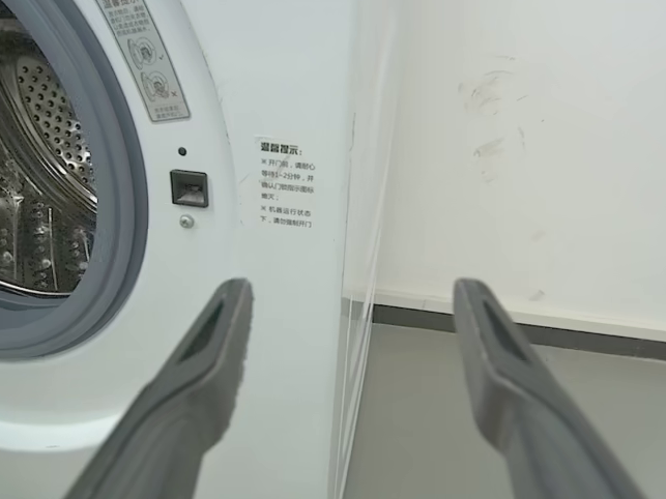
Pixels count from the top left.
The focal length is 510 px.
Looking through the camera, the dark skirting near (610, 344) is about 0.945 meters away.
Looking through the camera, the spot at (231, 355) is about 0.094 meters away.
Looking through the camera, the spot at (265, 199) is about 0.288 meters away.
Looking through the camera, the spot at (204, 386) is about 0.083 meters away.
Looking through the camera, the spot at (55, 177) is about 0.752 meters away.
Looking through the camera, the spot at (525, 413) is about 0.078 meters away.
